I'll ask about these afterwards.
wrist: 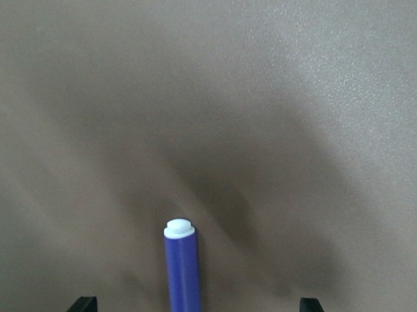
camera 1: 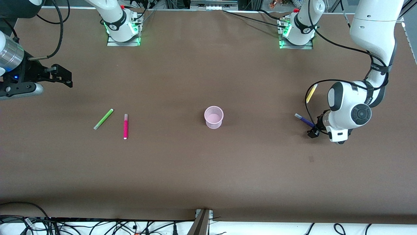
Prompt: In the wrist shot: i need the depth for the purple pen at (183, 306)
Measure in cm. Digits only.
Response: 18

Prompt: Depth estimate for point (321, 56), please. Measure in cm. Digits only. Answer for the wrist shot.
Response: 15

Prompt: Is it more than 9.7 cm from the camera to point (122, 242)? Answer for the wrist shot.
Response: yep

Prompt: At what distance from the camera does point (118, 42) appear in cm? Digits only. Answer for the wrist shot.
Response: 17

